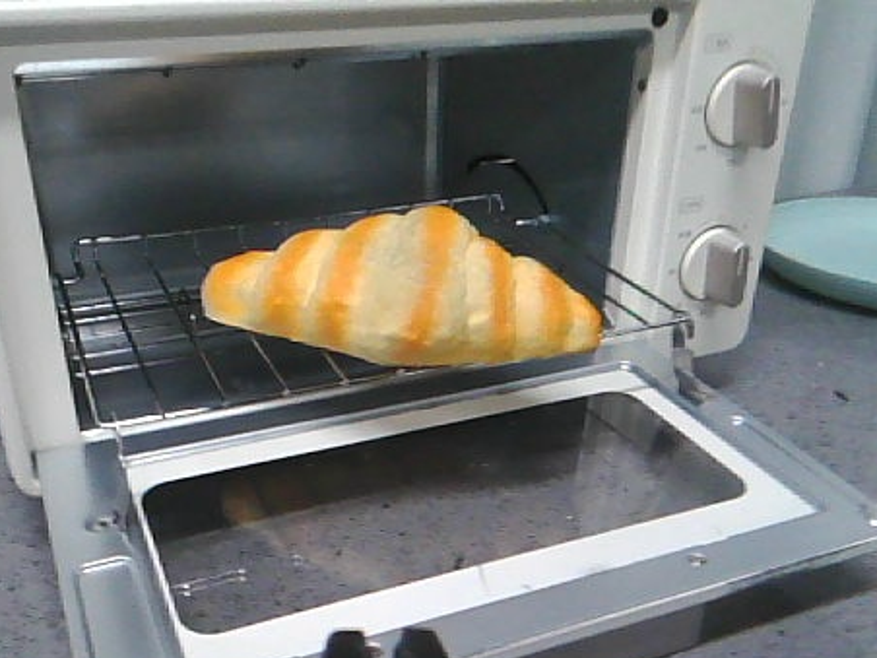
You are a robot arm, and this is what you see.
<question>Give me a length estimate for the bread.
A) 142 mm
B) 251 mm
C) 777 mm
D) 441 mm</question>
<answer>A)</answer>
<question>Quick check: width of the bread?
A) 59 mm
B) 31 mm
C) 111 mm
D) 16 mm</question>
<answer>A)</answer>
<question>distance from camera to the bread?
A) 243 mm
B) 170 mm
C) 348 mm
D) 118 mm</question>
<answer>C)</answer>
